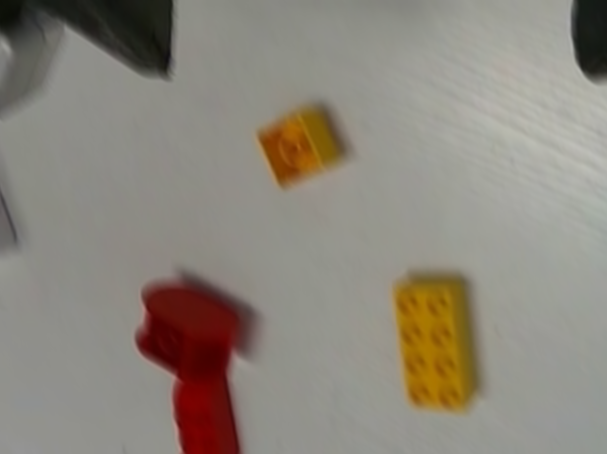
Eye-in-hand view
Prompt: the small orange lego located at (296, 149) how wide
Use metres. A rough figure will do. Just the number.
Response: 0.04

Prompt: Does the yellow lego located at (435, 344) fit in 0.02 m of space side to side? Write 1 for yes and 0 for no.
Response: 0

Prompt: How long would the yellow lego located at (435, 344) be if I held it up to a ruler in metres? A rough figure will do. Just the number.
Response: 0.07

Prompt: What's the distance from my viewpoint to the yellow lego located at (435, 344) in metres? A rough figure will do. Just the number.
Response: 0.39

